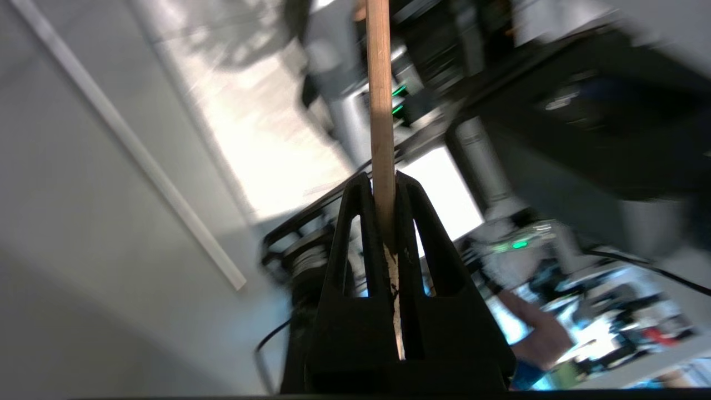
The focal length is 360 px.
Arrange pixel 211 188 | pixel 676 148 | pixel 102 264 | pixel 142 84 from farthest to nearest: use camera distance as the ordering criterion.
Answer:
pixel 211 188 → pixel 142 84 → pixel 102 264 → pixel 676 148

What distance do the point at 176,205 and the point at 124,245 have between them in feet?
0.67

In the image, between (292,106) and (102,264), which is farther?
(292,106)

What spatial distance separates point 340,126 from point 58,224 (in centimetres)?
57.1

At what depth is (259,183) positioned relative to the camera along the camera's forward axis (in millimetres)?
1145

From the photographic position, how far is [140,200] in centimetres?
43.9

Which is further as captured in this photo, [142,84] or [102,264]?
[142,84]

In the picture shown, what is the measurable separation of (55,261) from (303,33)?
52.1cm

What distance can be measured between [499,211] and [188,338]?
1.400ft

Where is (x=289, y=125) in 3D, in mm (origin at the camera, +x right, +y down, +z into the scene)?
(-178, -221, 1037)

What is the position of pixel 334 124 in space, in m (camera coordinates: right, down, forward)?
(-0.036, -0.171, 0.791)

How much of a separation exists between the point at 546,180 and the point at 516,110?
0.08 meters

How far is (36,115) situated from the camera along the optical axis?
30.9 cm

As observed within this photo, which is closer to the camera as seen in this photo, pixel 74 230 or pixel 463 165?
pixel 74 230

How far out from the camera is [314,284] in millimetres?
401

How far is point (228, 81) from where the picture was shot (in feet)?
2.98

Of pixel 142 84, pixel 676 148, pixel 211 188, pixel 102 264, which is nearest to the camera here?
pixel 676 148

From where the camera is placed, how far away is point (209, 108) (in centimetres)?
93.9

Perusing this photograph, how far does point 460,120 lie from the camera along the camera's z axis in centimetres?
41.7

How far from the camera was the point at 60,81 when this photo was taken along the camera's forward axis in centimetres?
36.0

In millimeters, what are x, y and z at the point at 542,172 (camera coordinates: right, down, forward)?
(172, -27, 321)

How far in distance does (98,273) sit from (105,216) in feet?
0.22

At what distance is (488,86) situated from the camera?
0.42 metres
